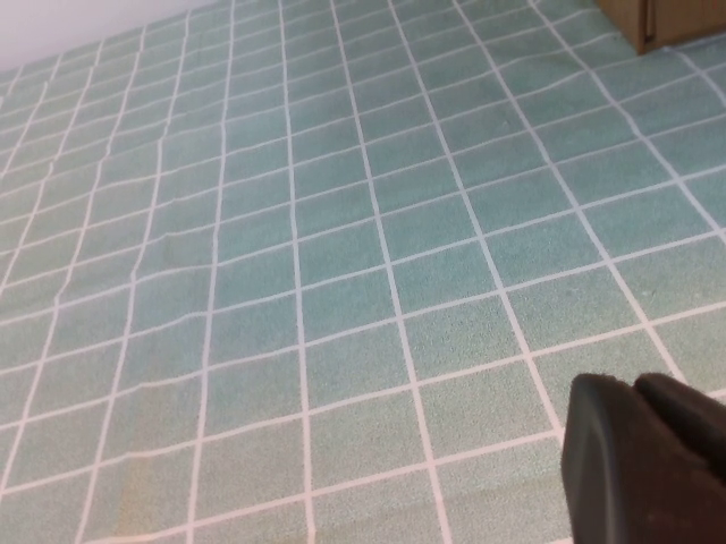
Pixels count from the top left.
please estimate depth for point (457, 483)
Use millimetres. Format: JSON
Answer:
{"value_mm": 245}
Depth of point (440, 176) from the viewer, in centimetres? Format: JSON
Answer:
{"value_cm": 38.2}
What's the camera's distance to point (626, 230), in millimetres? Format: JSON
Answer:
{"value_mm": 312}
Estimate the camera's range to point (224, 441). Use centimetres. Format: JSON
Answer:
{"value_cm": 28.8}
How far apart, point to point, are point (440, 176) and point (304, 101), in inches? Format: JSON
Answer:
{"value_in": 6.1}
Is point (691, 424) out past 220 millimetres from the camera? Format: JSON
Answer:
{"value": false}
